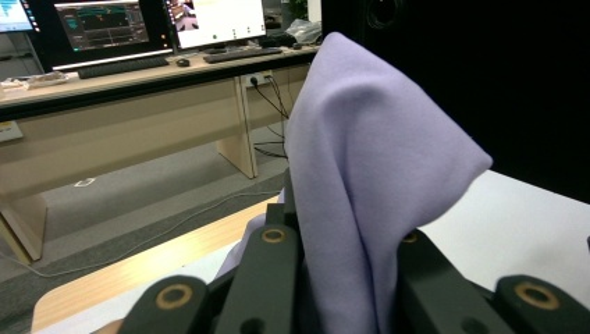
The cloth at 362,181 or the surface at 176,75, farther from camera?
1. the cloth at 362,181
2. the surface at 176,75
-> 2. the surface at 176,75
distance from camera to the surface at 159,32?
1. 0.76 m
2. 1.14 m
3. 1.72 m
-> 3. 1.72 m
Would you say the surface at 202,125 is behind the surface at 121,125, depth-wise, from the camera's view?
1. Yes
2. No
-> 1. Yes
